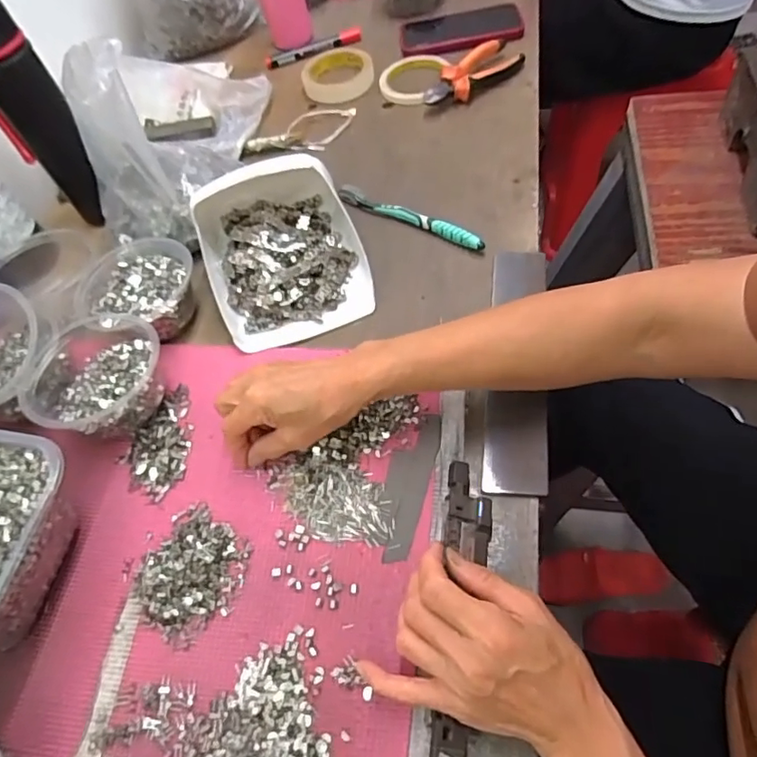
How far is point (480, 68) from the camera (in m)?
0.69
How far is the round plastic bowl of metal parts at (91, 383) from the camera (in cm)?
49.2
